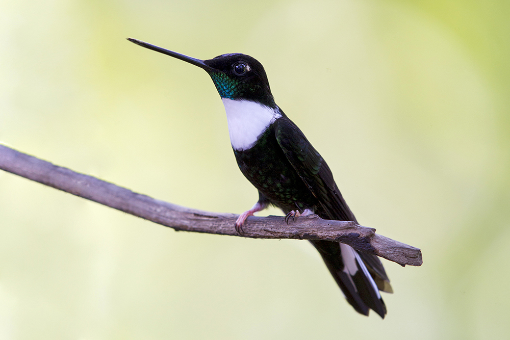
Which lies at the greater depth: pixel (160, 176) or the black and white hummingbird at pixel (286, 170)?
That would be pixel (160, 176).
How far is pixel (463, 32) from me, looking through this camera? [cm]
That's 19.3 centimeters.
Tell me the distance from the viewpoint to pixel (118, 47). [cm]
I'd estimate 19.3 centimeters.
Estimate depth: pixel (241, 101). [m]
0.154 meters.
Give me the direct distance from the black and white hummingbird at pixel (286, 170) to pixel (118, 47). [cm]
They're about 9.8 centimeters apart.
